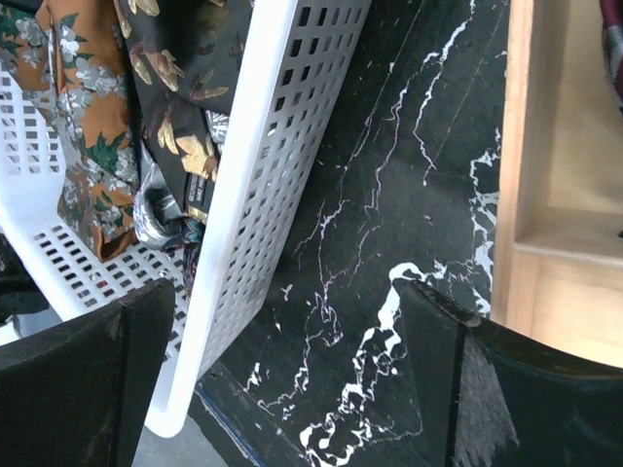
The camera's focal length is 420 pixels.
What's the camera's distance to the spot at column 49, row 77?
30.1 cm from the camera.

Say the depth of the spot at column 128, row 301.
About 11.6 cm.

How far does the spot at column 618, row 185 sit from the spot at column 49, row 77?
The distance is about 35.0 cm.

